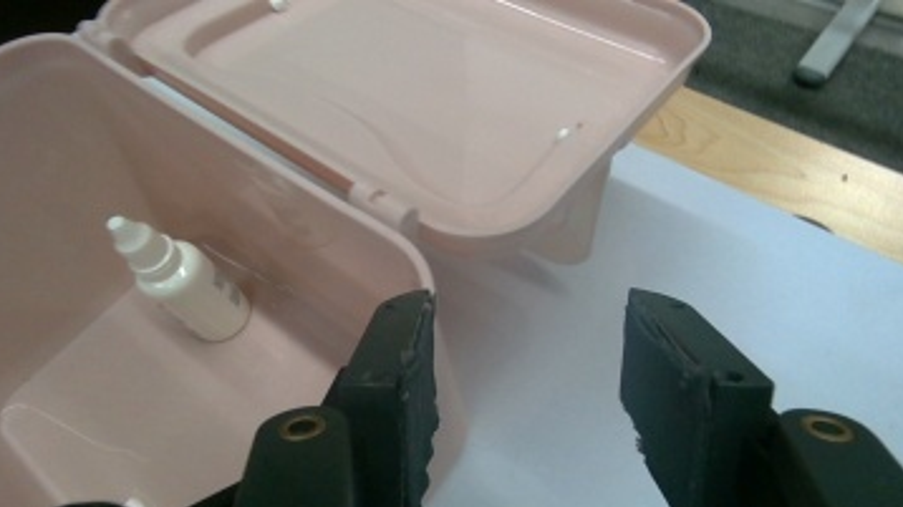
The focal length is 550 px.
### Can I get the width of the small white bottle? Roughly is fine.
28 mm

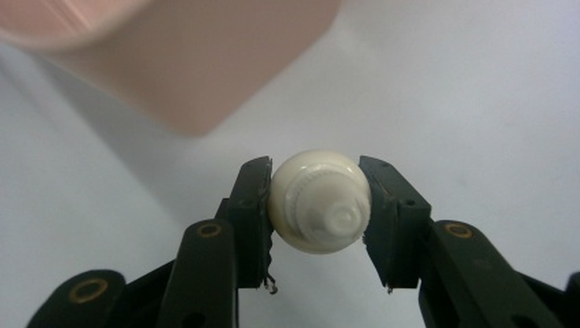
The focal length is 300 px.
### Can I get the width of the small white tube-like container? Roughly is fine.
28 mm

